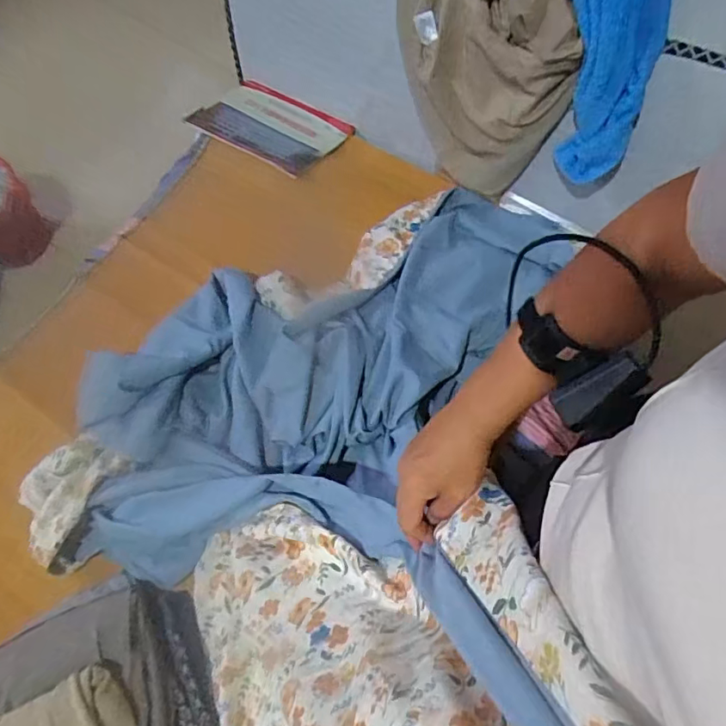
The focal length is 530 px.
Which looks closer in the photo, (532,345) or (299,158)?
(532,345)

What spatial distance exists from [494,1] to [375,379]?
553 millimetres

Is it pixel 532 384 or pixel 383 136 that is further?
pixel 383 136

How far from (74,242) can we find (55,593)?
111.5 cm

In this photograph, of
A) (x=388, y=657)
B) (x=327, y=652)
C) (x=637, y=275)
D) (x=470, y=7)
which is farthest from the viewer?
(x=470, y=7)

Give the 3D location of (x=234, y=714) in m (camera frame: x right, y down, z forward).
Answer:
(-0.172, 0.471, 0.707)

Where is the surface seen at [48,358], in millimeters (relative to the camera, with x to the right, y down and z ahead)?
(-534, -8, 895)

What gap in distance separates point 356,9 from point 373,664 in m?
0.96

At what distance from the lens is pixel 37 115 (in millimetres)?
1866

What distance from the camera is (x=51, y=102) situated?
6.105 feet

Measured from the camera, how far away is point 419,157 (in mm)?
1115

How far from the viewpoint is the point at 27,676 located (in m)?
0.66

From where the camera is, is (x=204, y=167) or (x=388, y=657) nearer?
(x=388, y=657)

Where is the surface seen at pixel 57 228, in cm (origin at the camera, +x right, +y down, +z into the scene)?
(-87.1, -38.3, 150.0)

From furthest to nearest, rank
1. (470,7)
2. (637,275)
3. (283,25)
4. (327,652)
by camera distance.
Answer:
1. (283,25)
2. (470,7)
3. (327,652)
4. (637,275)

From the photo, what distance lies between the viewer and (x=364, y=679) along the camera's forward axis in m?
0.41

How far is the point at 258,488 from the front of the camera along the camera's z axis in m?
0.66

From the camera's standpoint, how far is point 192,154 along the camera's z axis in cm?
106.0

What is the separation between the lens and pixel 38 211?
4.775 ft

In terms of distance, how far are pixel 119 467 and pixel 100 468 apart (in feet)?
0.08

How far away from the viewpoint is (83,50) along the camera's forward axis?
1.78 m

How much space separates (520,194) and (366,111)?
35.4 cm

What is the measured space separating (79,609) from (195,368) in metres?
0.37
